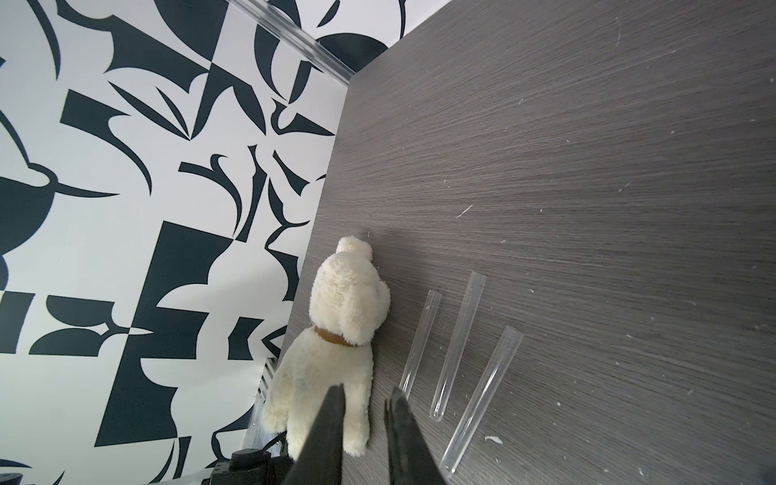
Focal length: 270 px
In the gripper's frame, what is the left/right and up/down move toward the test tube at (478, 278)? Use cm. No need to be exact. Right: 11 cm, down: 7 cm.
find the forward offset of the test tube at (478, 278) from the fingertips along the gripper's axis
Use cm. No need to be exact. 19 cm.
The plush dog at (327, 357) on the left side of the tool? Yep.
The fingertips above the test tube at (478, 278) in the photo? Nope.
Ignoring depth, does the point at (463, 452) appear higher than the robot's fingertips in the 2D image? Nope.
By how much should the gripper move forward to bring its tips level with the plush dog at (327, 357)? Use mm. 175 mm.
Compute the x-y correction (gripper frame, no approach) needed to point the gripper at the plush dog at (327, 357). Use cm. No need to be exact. Left: 6 cm, down: 17 cm.
